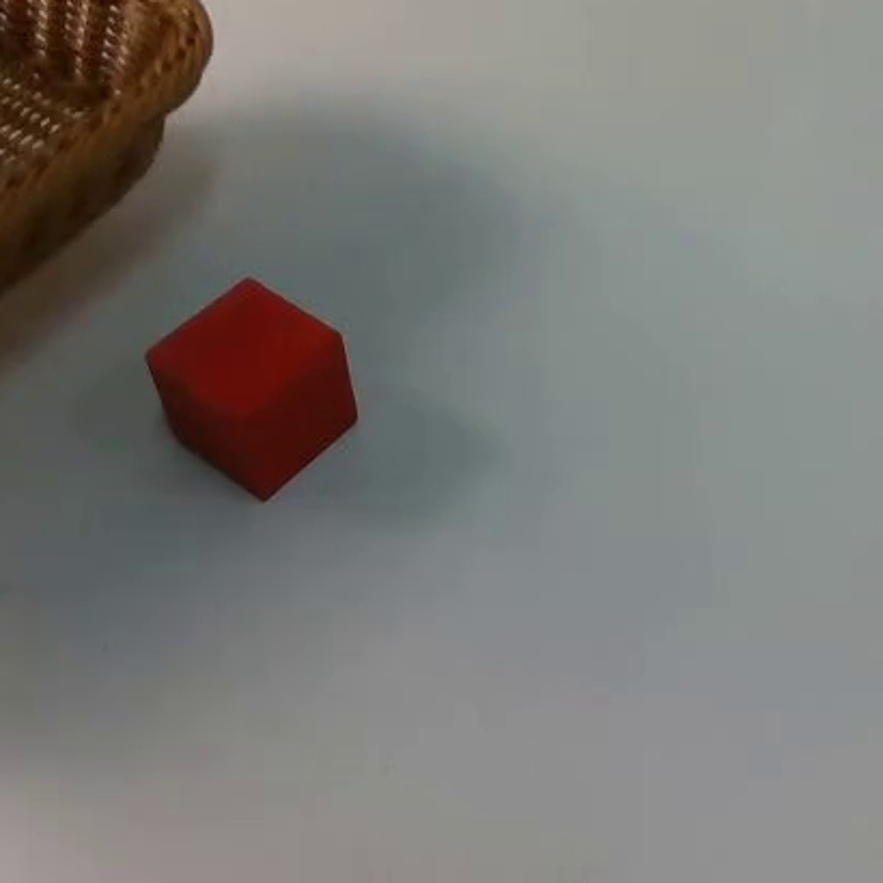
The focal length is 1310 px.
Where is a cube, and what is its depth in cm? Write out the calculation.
Location: (253, 375)
Endpoints: (197, 315), (317, 455)
Size in pixels = √((317 - 197)² + (455 - 315)²) = 184 px
Physical size ≈ 6.7 cm
Distance = focal length × physical size / size in pixels = 1310 × 6.7 / 184 = 47.7 cm
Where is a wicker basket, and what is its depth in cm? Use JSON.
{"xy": [41, 52], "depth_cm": 60.7}
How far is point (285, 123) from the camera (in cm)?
63.1
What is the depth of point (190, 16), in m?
0.533
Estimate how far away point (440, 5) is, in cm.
69.8
